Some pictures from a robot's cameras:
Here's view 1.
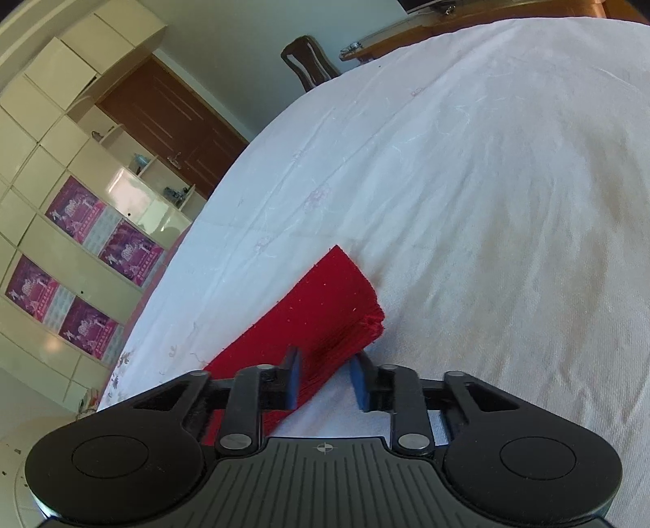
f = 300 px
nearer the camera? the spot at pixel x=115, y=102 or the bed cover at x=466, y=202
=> It's the bed cover at x=466, y=202.
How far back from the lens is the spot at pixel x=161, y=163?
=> Depth: 97.1 inches.
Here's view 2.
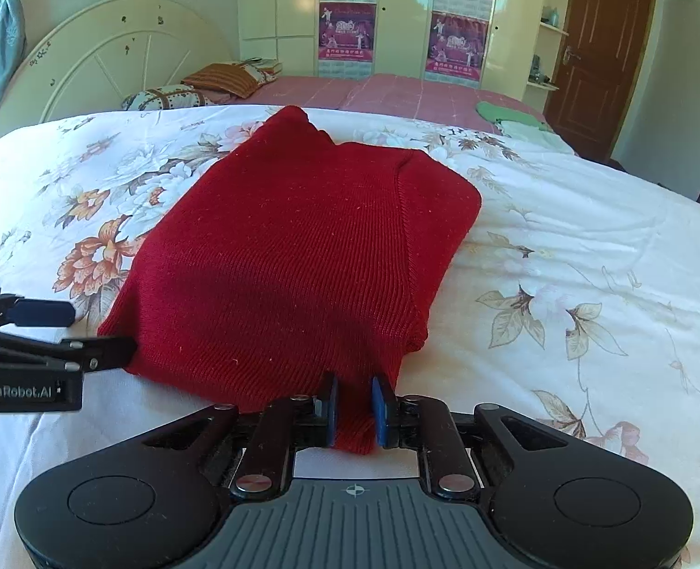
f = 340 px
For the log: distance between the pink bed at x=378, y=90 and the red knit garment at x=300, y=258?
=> 57.8 inches or so.
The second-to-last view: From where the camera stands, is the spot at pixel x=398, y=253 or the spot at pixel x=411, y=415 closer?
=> The spot at pixel x=411, y=415, I think.
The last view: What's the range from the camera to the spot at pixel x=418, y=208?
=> Estimated at 8.3 inches.
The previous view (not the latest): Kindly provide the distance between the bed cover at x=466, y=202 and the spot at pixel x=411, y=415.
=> Roughly 5.7 inches.
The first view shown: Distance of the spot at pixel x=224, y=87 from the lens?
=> Approximately 97.7 inches.
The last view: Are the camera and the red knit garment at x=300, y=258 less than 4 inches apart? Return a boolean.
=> False
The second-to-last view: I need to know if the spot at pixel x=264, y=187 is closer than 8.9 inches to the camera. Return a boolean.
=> False
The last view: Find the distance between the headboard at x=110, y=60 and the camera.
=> Estimated at 37.3 inches.
